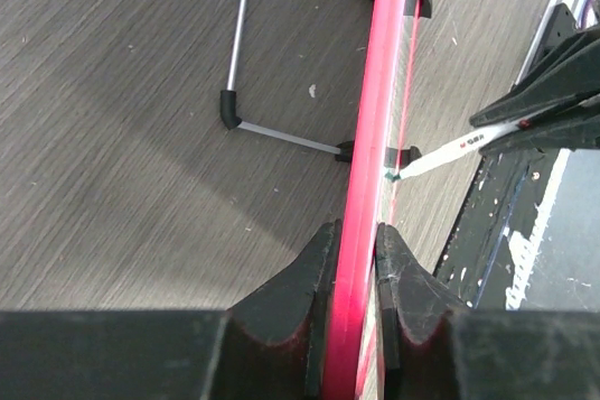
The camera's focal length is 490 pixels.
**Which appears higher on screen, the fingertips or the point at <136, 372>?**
the fingertips

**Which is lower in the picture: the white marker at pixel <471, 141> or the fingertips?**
the fingertips

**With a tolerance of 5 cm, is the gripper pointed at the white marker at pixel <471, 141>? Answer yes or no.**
no

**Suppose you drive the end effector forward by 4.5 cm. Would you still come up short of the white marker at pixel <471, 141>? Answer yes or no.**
yes

